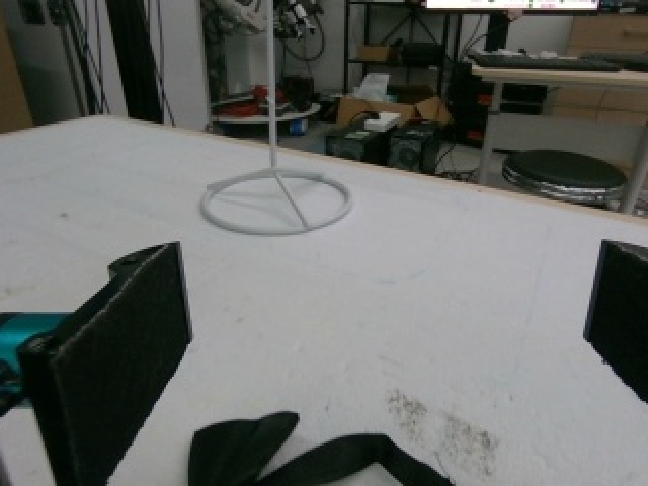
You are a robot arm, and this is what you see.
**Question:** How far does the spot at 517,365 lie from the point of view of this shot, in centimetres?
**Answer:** Somewhere near 22.3 cm.

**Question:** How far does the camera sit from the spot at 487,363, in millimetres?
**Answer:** It's about 225 mm away.

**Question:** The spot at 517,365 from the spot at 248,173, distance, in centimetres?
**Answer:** I get 31.8 cm.

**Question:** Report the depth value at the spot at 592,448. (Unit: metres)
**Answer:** Roughly 0.181 m.

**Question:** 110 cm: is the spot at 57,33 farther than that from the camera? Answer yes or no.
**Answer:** Yes.

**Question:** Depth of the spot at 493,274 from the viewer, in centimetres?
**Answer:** Maybe 30.0 cm.

